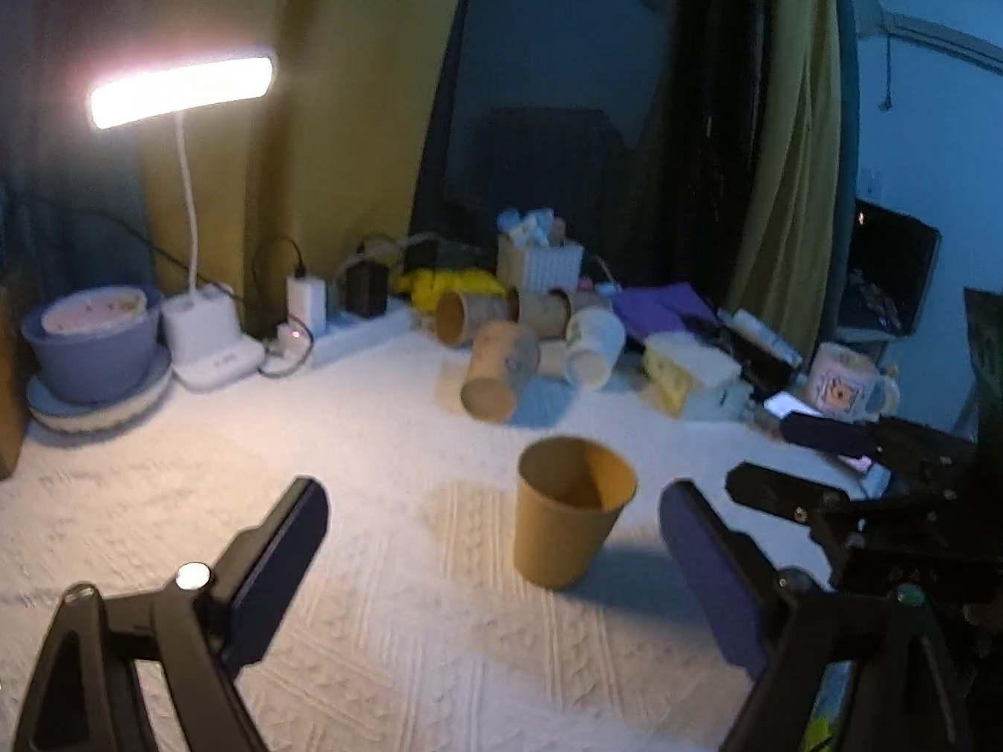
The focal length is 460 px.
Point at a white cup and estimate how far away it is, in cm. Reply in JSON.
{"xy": [595, 337], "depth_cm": 48.5}
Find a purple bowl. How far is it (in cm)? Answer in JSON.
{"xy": [108, 354], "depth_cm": 29.0}
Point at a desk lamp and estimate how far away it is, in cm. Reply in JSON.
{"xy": [211, 350], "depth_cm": 42.6}
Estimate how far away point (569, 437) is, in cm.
27.5
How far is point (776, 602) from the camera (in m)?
0.06
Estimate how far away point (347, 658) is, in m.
0.19
